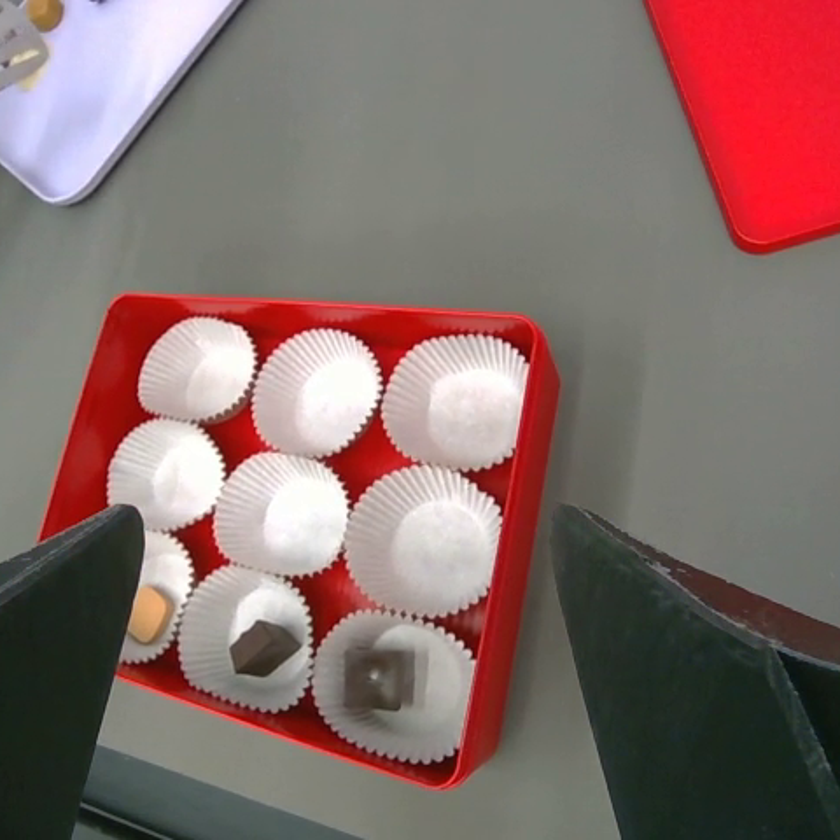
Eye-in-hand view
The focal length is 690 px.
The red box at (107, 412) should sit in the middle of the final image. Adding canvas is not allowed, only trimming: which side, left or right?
right
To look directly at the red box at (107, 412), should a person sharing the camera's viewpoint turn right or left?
left
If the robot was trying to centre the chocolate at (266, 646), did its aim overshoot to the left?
no
